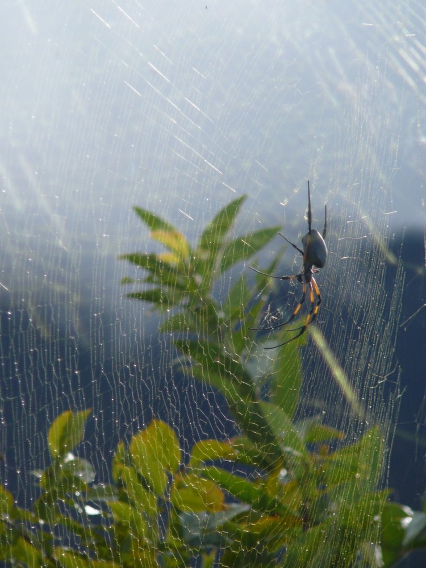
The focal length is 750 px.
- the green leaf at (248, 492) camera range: 0.475 m
